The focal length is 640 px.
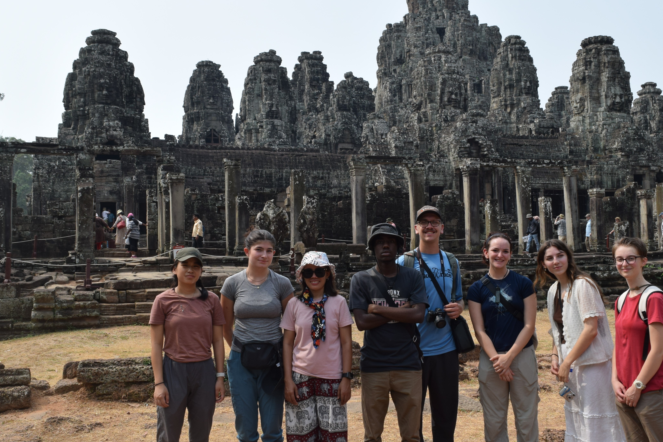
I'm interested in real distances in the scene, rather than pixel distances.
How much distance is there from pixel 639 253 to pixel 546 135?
110 feet

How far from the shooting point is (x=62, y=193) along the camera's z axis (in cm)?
2999

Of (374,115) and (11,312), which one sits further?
(374,115)

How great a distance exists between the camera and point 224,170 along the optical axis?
22926 mm

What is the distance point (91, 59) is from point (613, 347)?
1229 inches

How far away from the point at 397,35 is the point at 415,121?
1935 centimetres

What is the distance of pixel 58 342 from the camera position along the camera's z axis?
32.7 ft

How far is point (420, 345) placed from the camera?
4039 millimetres

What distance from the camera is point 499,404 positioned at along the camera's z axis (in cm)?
397

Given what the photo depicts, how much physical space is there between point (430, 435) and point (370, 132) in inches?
1188

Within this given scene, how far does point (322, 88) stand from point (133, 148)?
2409 centimetres

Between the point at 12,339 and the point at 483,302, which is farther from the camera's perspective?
the point at 12,339

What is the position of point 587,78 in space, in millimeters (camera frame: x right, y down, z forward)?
(13942, -7744, 34432)

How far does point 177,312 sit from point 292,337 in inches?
28.0

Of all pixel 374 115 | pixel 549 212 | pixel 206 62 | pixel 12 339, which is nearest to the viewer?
pixel 12 339

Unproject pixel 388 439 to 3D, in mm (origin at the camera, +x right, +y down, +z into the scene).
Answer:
(471, 1802, 5254)

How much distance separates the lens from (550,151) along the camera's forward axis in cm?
3374

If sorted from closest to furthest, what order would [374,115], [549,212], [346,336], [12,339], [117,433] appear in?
[346,336] < [117,433] < [12,339] < [549,212] < [374,115]

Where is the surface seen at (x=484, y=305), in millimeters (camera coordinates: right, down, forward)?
(988, 542, 4089)

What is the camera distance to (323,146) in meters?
37.3

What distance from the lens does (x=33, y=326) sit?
10835 millimetres

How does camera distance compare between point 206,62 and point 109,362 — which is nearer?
point 109,362

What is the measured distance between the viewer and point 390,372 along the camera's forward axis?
3710mm
